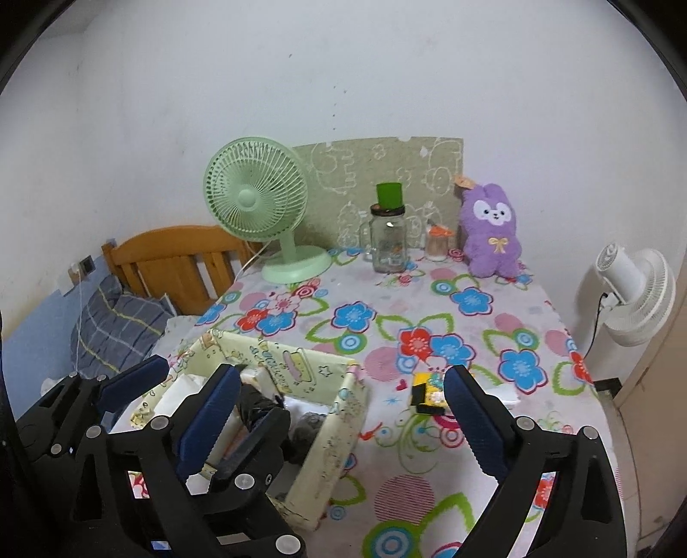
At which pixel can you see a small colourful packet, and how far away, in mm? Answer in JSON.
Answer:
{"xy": [429, 388], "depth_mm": 274}

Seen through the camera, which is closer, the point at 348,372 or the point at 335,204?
the point at 348,372

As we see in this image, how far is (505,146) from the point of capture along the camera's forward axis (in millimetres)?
459

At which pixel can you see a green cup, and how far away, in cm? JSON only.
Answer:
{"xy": [390, 195], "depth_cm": 47.6}

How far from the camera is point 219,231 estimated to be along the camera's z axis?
0.71m

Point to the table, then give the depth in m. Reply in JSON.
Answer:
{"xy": [429, 485], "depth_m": 0.199}

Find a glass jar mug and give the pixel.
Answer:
[388,240]

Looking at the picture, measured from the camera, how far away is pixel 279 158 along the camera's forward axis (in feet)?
1.32

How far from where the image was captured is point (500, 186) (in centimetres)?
51.3

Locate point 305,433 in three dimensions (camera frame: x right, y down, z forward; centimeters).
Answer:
(-3.2, 12.4, 21.0)

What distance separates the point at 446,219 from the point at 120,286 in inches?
53.77

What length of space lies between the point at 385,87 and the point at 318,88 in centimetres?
15.5

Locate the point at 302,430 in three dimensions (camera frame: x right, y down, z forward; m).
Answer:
(-0.034, 0.122, 0.213)

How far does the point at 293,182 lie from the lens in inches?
17.01

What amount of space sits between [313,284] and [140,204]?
81.5cm

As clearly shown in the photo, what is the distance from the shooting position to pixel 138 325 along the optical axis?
758 millimetres

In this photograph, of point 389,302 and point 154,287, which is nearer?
point 389,302

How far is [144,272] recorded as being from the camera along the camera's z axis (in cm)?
91.3

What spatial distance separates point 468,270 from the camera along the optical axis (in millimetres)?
528

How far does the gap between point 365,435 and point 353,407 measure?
0.07 metres

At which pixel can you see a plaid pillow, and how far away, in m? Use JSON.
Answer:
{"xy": [120, 330], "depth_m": 0.731}

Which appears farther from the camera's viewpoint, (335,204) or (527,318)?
(335,204)

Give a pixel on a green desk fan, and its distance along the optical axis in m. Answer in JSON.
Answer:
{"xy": [257, 201], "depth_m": 0.433}
